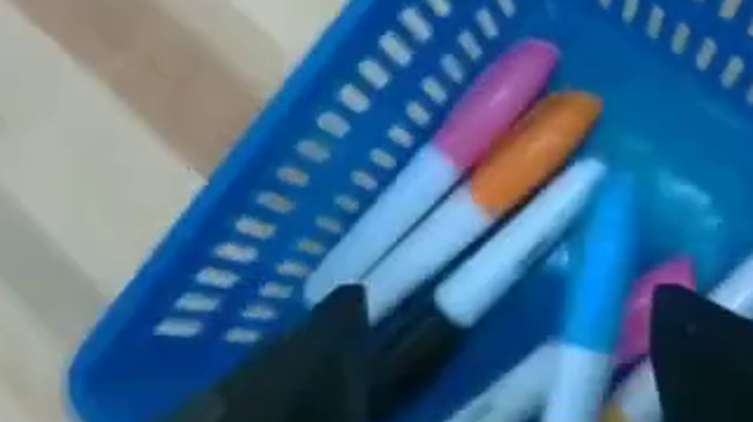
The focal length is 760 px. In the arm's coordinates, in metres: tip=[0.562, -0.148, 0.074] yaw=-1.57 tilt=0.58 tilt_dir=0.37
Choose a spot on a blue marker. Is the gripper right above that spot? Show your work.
Blue marker: pixel (608, 247)
Spot straight below the gripper: (555, 313)
Offset right in the image ≈ 0.013 m
Offset up in the image ≈ 0.015 m
Image right, in the arm's axes = (cos(yaw), sin(yaw)) = (cos(-1.57), sin(-1.57)) = (0.001, -1.000)
Image up, in the arm's axes = (-sin(yaw), cos(yaw)) = (1.000, 0.001)
Move = offset right × image right + offset up × image up = 0.013 × (0.001, -1.000) + 0.015 × (1.000, 0.001) = (0.015, -0.013) m
Target = tip + move = (0.562, -0.148) + (0.015, -0.013) = (0.577, -0.161) m
Length of the move = √(0.015² + (-0.013)²) = 0.01985 m
Lined up (within 0.02 m)? 0.01985 < 0.02, so yes
